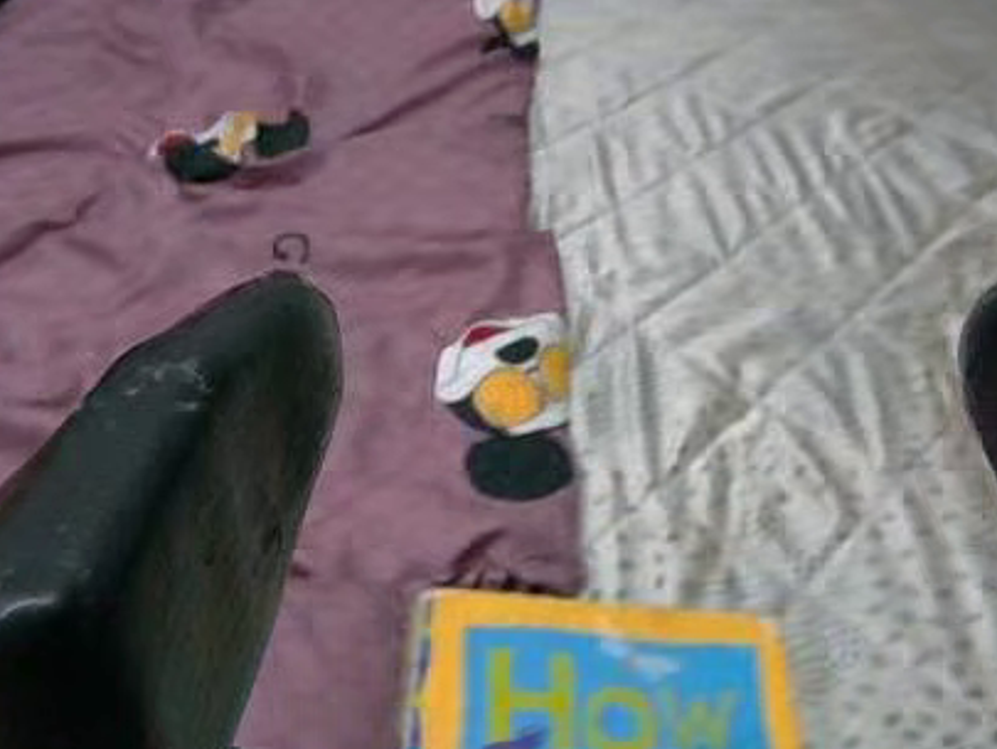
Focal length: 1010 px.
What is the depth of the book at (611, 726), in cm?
41.0
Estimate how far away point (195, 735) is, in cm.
7.2
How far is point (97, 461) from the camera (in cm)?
6.5
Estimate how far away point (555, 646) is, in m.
0.423
